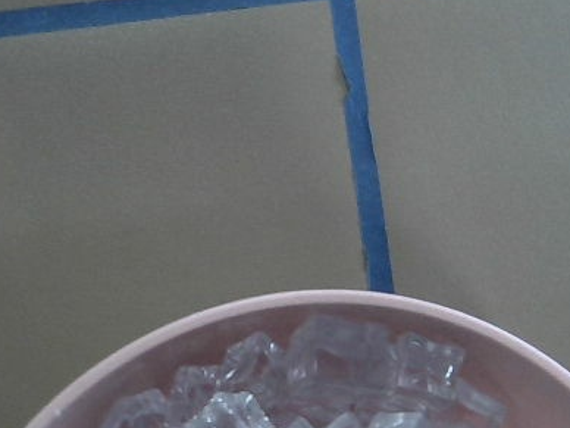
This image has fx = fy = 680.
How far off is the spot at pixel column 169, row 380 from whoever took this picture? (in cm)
21.9 cm from the camera.
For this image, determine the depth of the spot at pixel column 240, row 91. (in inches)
Estimated at 10.8 in.
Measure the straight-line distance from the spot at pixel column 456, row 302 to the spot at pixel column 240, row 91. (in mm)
approx 121 mm
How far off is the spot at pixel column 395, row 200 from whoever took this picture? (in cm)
Depth: 28.0 cm.
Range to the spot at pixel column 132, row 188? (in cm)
Approximately 26.5 cm.
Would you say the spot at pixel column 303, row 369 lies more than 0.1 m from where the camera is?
Yes
